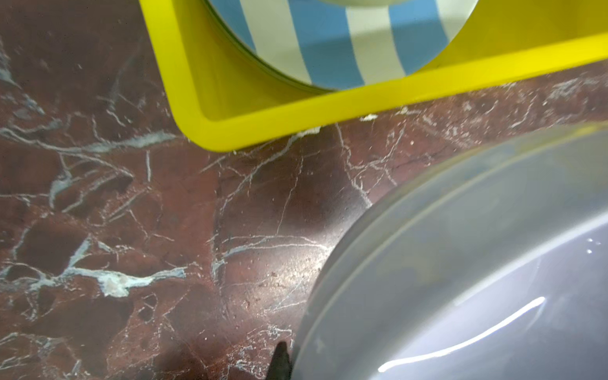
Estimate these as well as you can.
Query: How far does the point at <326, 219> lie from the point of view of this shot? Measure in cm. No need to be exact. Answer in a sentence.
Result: The camera's distance to the point at <326, 219> comes out to 24 cm.
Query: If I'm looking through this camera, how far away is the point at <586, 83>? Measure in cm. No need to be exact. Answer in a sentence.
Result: By my estimate, the point at <586, 83> is 28 cm from the camera.
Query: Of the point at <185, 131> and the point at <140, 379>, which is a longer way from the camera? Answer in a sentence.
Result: Checking the point at <185, 131> against the point at <140, 379>, the farther from the camera turns out to be the point at <140, 379>.
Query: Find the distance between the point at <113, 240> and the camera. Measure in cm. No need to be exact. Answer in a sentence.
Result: The point at <113, 240> sits 21 cm from the camera.
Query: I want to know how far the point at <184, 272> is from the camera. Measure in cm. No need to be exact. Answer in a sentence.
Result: The point at <184, 272> is at a depth of 22 cm.
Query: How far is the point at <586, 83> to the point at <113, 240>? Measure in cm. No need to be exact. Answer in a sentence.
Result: The distance from the point at <586, 83> to the point at <113, 240> is 46 cm.
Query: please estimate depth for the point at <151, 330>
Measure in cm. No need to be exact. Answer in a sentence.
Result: The image puts the point at <151, 330> at a depth of 22 cm.
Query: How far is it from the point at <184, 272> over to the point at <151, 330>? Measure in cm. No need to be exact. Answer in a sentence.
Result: The point at <184, 272> and the point at <151, 330> are 6 cm apart.
